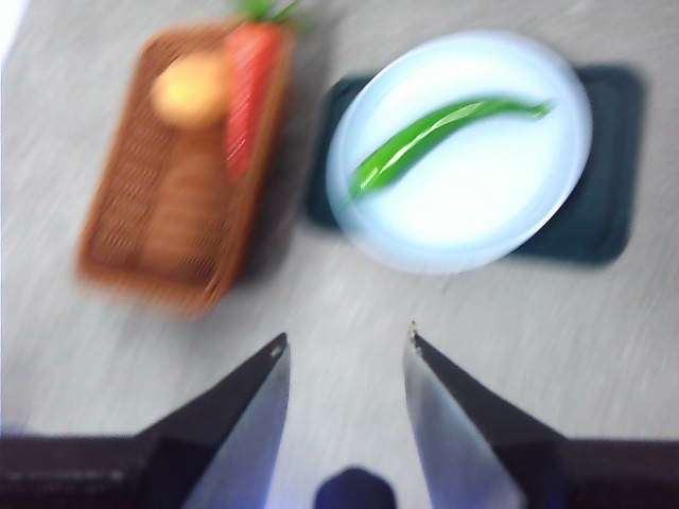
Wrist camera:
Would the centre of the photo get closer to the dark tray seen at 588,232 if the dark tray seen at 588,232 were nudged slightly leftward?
yes

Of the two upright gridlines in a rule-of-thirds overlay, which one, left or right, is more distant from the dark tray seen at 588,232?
left

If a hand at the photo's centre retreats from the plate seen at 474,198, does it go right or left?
left

